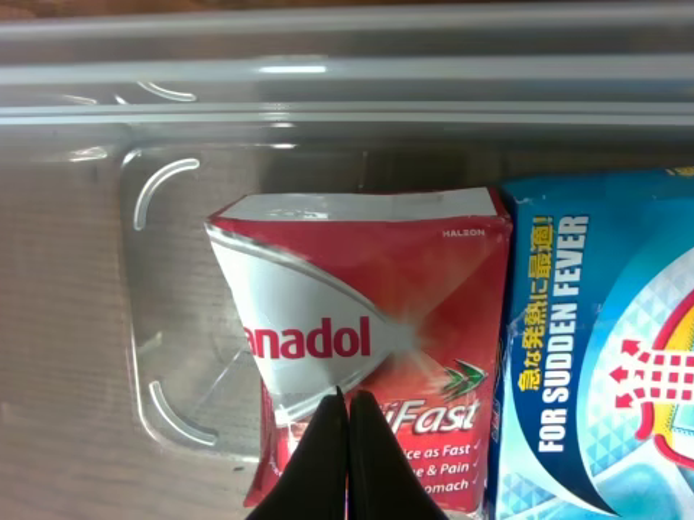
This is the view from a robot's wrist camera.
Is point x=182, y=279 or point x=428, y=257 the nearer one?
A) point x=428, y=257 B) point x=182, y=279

A

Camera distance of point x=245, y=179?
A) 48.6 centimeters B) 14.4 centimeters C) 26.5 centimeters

B

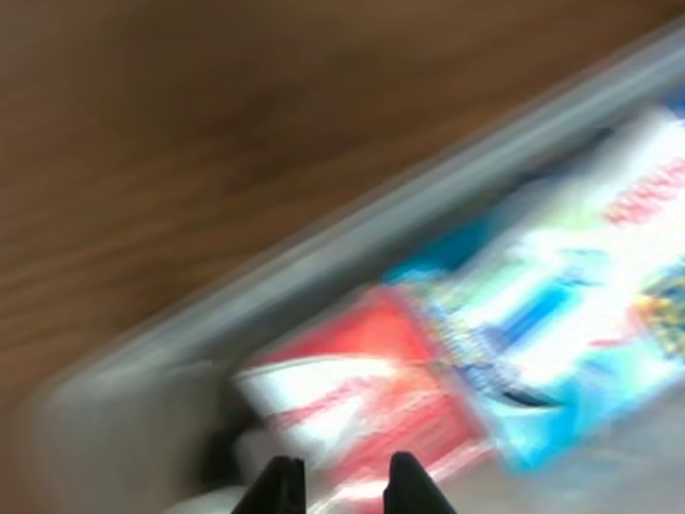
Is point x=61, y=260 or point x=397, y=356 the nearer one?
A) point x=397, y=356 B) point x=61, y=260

A

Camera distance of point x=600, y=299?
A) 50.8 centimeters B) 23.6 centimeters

B

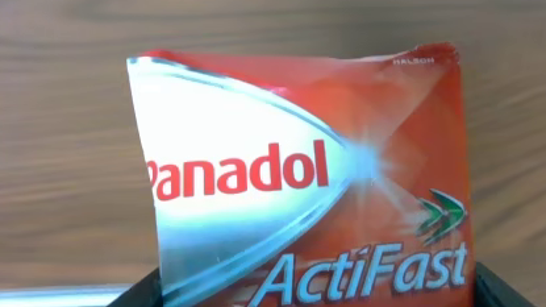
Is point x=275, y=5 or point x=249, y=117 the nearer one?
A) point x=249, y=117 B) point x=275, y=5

A

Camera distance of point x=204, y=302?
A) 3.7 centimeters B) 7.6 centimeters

B

